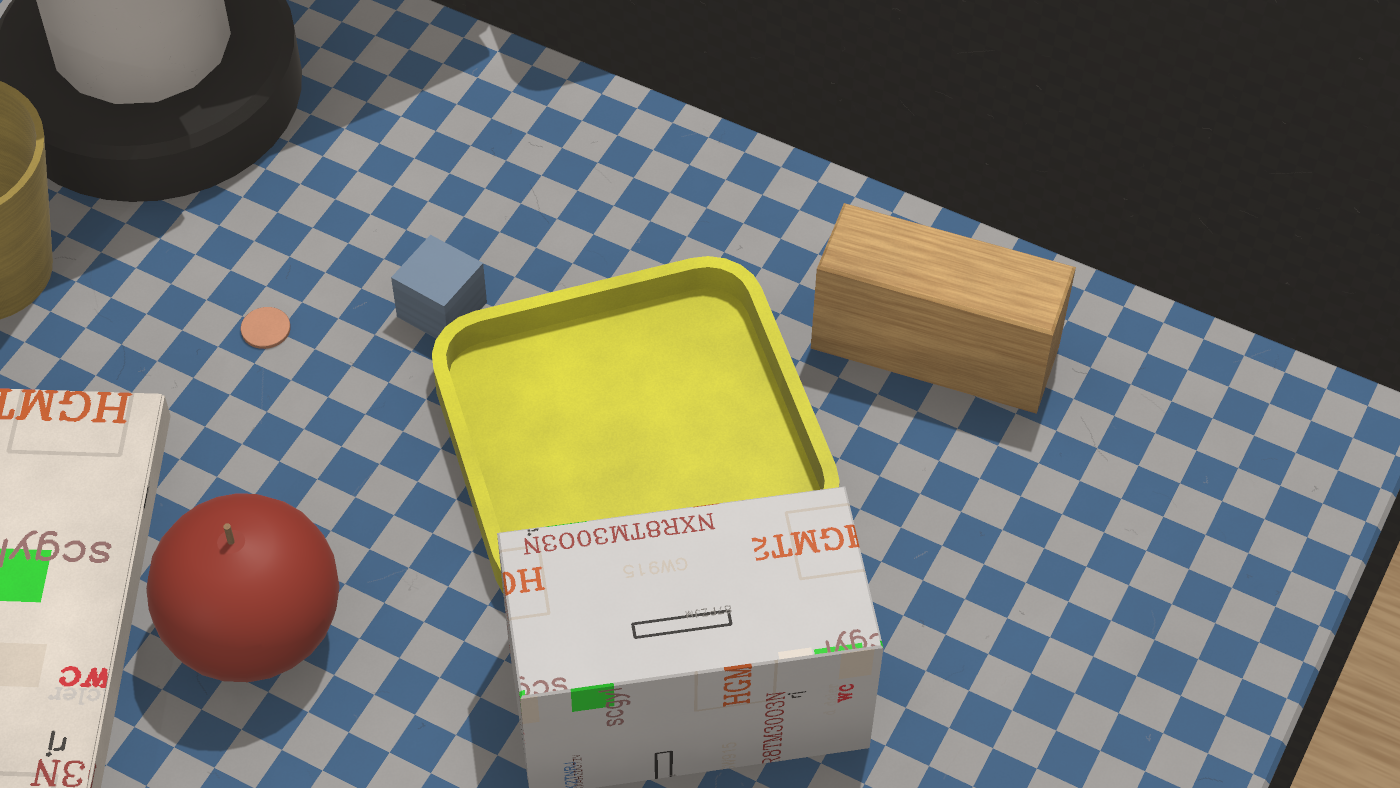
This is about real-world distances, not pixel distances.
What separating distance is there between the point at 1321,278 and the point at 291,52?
0.586 meters

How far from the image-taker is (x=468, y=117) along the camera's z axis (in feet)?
3.601

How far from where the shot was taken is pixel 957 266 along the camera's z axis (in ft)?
3.227

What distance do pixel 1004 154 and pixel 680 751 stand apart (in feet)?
1.961

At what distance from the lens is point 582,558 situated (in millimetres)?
882

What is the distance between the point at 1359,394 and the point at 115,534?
1.612ft

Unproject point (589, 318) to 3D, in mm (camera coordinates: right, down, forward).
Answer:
(-45, -31, 1032)

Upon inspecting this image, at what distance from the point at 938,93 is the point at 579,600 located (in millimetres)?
602

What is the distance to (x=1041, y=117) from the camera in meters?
1.372

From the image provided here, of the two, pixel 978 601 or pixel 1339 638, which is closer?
pixel 978 601

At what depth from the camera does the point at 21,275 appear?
3.334 feet

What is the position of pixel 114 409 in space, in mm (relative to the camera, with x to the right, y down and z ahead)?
(-228, 6, 989)

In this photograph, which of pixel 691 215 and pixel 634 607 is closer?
pixel 634 607

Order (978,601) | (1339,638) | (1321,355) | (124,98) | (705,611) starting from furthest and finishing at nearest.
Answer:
(1339,638) → (1321,355) → (124,98) → (978,601) → (705,611)

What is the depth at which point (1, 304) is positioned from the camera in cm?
102.4

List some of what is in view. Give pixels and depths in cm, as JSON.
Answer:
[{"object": "coin", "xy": [265, 327], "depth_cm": 102.9}, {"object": "tray", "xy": [626, 400], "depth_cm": 100.9}]

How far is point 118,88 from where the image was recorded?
104.6 centimetres

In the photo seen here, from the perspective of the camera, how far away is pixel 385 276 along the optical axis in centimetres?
104.7
